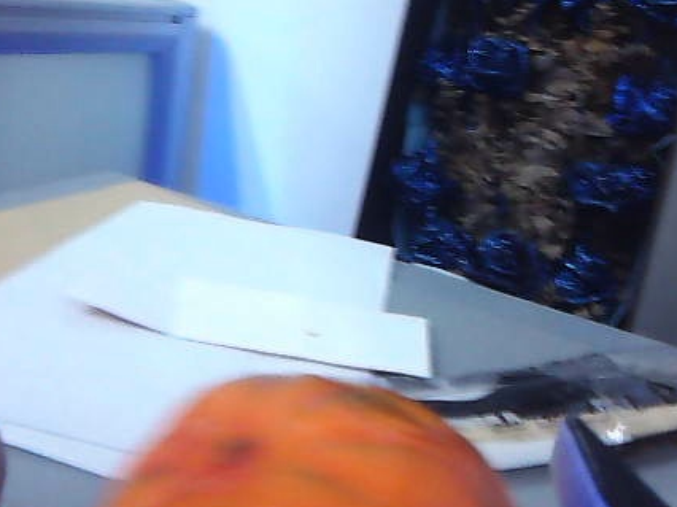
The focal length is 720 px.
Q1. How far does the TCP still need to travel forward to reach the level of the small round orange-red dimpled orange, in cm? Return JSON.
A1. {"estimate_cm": 1.0}

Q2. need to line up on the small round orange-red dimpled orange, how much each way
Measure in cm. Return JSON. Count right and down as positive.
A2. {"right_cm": -0.4, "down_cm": 1.9}

